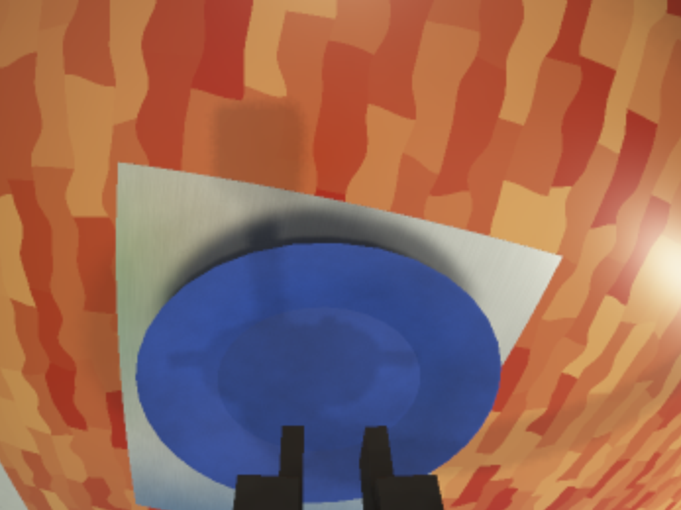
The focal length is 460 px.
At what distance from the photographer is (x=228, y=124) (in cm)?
20.0

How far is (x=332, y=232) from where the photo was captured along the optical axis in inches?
9.06

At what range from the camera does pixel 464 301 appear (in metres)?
0.231

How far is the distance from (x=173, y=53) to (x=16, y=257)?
0.152 m

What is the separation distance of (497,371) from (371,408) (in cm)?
8.7

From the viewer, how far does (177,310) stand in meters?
0.224

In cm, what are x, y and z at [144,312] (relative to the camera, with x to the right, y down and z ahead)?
(-11.3, 3.2, 24.5)

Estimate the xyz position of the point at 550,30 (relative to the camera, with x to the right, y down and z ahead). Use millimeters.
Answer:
(100, -108, 185)

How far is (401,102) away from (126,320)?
0.635 feet

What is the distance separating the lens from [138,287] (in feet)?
0.778

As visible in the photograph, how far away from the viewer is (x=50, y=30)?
0.545 ft

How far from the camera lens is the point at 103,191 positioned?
8.21 inches

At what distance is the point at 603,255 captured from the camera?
0.816 feet

